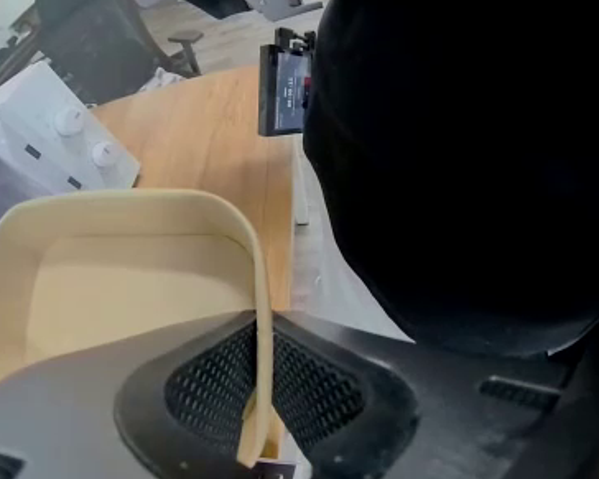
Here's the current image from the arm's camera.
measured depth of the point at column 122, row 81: 88.0 centimeters.
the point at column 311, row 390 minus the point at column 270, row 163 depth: -27.7 centimeters.
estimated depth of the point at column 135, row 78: 91.6 centimeters.
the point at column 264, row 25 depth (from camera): 182.5 centimeters.
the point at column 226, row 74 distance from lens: 45.5 centimeters.
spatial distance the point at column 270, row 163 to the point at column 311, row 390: 32.6 centimeters.
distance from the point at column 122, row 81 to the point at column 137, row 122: 85.5 centimeters.
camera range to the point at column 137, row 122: 44.0 centimeters.
